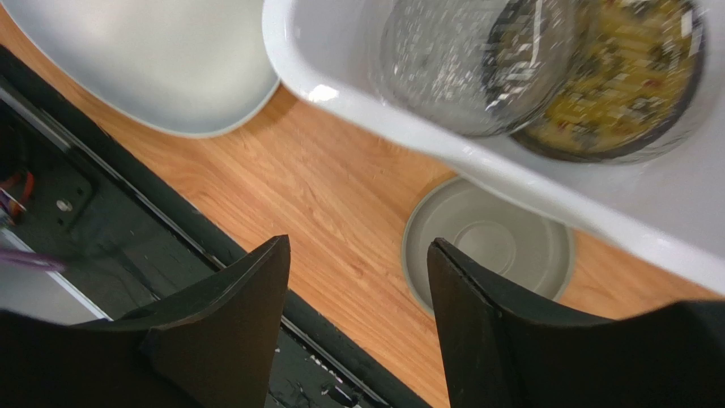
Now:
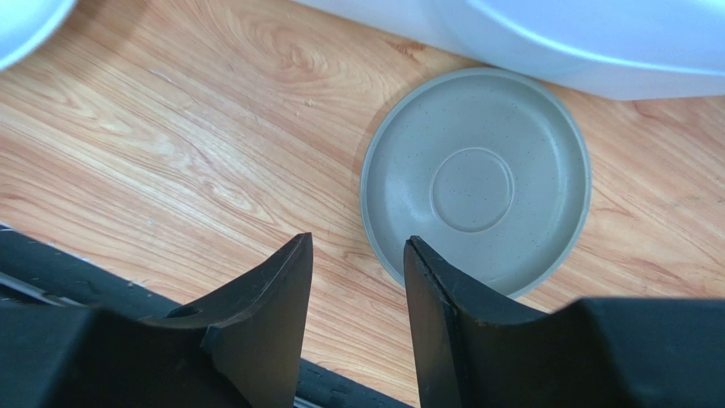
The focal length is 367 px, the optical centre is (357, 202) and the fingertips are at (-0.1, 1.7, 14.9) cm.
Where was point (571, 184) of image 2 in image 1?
[563, 263]
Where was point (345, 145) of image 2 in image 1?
[401, 202]
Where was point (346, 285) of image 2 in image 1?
[383, 293]
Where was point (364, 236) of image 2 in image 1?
[401, 264]
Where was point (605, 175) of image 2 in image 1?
[594, 262]
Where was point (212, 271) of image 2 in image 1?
[301, 263]
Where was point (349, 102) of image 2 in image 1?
[409, 175]
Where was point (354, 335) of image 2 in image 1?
[382, 328]
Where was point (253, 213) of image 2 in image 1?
[334, 233]
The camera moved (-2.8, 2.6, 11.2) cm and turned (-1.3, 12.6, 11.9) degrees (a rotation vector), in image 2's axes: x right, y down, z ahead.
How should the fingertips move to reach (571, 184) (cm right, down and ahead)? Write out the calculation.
Same point in image 1: (563, 263)
Lens distortion: small
Without the rotation = (563, 263) rotated by (1.3, -12.6, -11.9) degrees = (474, 218)
Shift in x = 474 - 571 = -97 px
Pixels from centre = 474 - 357 = 117 px
Depth = (focal length * move right - pixels from centre * move ahead) / shift = (367 * (-2.8) - 117 * 11.2) / (-97) = (-1027.6 - 1310.4) / (-97) = -2338 / (-97) = 24.1 cm
Right of the camera = (x - centre x) * depth / focal length = (571 - 357) * 24.1 / 367 = 14.1 cm
Down from the camera = (y - centre y) * depth / focal length = (184 - 202) * 24.1 / 367 = -1.2 cm
From the fingertips = (right, down, depth) - fingertips = (14.1, -1.2, 24.1) - (-0.1, 1.7, 14.9) = (14.2, -2.9, 9.2) cm
If I closed now, would that point be between the fingertips? no
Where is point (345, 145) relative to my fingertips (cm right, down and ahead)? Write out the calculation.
Same point in image 1: (401, 202)
Lens distortion: small
Without the rotation = (401, 202) rotated by (1.3, -12.6, -11.9) degrees = (319, 193)
Shift in y = 193 - 145 = 48 px
Pixels from centre = 193 - 202 = -9 px
Depth = (focal length * move down - pixels from centre * move ahead) / shift = (367 * 2.6 - (-9) * 11.2) / 48 = (954.2 - (-100.8)) / 48 = 1055 / 48 = 22.0 cm
Right of the camera = (x - centre x) * depth / focal length = (345 - 357) * 22.0 / 367 = -0.7 cm
Down from the camera = (y - centre y) * depth / focal length = (145 - 202) * 22.0 / 367 = -3.4 cm
From the fingertips = (right, down, depth) - fingertips = (-0.7, -3.4, 22.0) - (-0.1, 1.7, 14.9) = (-0.6, -5.1, 7.1) cm
If I closed now, would that point be between the fingertips? no
